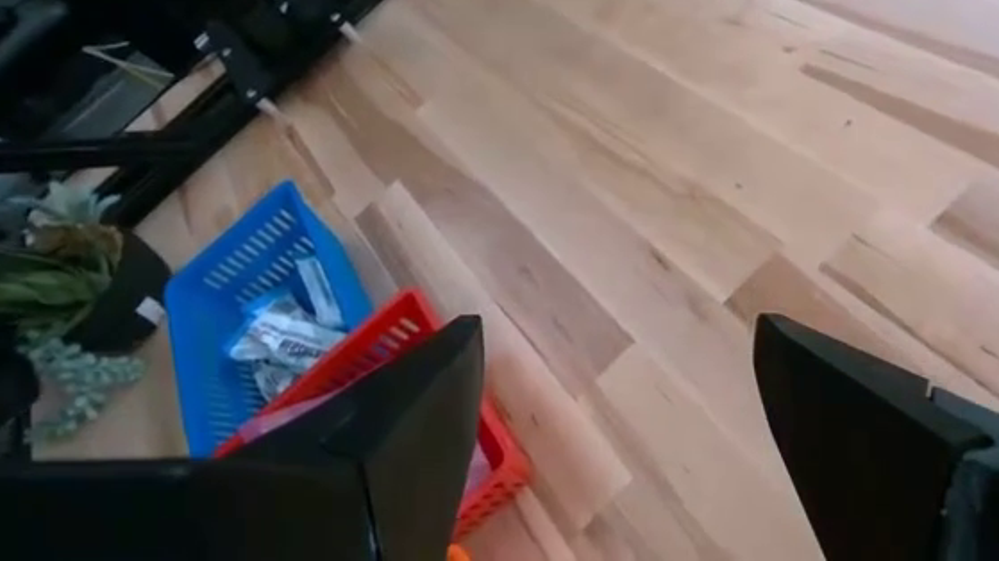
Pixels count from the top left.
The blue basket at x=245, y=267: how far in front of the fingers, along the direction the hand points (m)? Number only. 0.278
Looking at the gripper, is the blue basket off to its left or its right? left
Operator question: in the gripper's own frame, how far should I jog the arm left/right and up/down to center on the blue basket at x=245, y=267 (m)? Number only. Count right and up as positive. -0.242, -0.104
